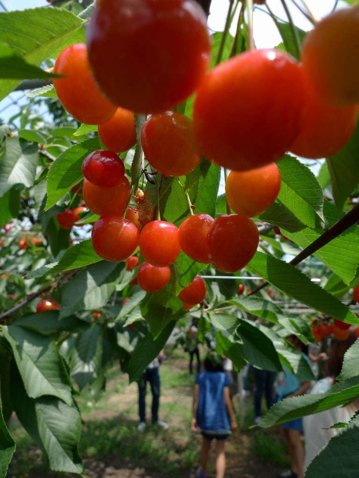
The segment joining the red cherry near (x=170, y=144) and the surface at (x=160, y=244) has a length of 39 mm.
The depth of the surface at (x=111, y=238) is 187 mm.
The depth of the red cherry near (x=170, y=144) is 171 mm.
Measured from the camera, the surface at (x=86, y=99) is 169 mm away.
